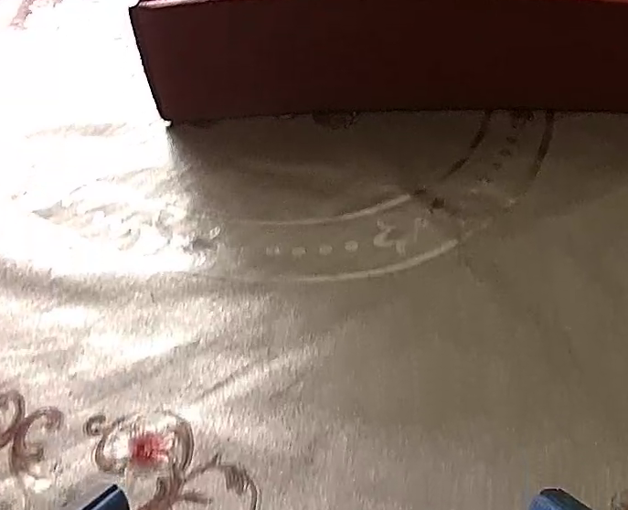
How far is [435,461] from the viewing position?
0.695 ft

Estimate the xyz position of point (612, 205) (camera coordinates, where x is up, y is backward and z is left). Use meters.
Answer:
(0.024, -0.278, -0.130)

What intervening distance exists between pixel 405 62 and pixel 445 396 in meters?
0.146

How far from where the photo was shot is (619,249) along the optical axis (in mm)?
263

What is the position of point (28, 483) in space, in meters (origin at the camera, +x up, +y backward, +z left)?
(-0.077, -0.212, 0.100)

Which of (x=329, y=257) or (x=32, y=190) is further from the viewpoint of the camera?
(x=32, y=190)

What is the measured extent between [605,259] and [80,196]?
9.02 inches

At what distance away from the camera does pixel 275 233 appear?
0.905 feet

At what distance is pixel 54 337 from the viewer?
0.250 meters

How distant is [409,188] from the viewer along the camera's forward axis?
0.287 meters

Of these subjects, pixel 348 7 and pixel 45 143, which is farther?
pixel 45 143

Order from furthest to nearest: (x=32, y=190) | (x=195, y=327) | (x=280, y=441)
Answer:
(x=32, y=190)
(x=195, y=327)
(x=280, y=441)

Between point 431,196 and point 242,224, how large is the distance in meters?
0.080

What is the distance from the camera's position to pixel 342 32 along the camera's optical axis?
0.907 ft

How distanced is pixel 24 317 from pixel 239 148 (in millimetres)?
121

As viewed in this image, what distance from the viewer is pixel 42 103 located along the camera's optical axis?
1.128 feet

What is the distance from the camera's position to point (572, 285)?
254 mm

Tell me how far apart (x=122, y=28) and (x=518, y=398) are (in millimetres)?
309

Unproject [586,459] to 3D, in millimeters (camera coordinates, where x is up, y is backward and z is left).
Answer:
(-67, -209, -92)

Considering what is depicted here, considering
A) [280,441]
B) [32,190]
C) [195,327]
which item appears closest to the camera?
[280,441]

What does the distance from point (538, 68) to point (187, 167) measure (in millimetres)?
165

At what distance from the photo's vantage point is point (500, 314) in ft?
0.809

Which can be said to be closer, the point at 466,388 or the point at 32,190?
the point at 466,388
